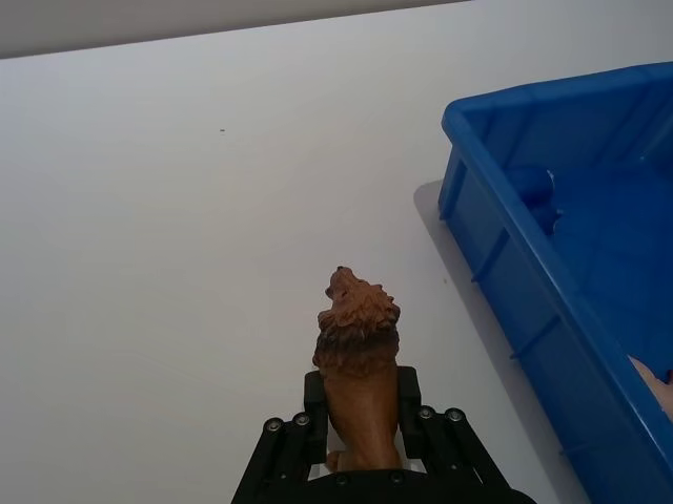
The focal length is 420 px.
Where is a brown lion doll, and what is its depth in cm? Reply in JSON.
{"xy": [355, 349], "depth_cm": 15.4}
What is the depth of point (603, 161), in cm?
27.1
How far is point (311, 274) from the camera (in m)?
0.227
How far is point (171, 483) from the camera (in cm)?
17.0
